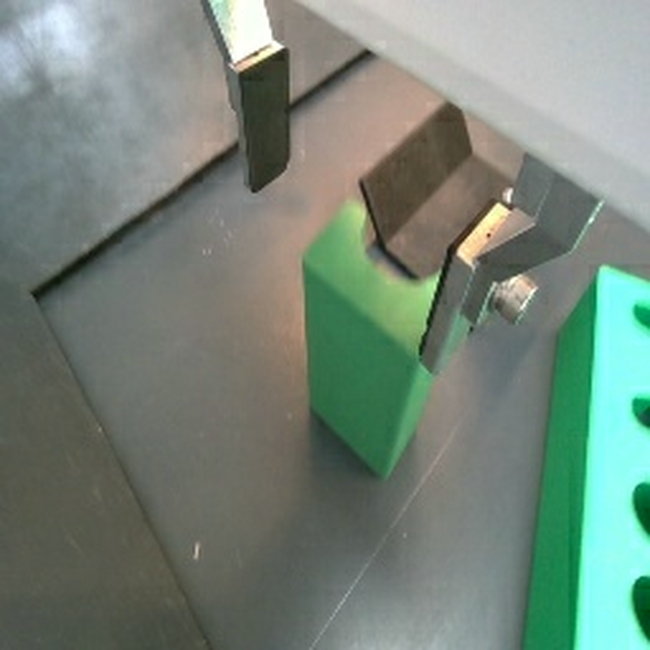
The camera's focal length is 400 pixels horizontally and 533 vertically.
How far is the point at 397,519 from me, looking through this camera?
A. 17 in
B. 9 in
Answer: B
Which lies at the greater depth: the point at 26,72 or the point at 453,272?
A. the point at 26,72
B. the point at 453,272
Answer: A
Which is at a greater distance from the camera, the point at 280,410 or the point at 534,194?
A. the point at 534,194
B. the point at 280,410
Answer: B
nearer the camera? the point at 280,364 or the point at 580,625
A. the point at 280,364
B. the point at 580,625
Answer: B
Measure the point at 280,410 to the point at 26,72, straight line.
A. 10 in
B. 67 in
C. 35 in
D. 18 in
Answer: A
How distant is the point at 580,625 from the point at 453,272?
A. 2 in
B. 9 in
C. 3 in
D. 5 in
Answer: D
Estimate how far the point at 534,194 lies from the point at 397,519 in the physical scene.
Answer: 6 in
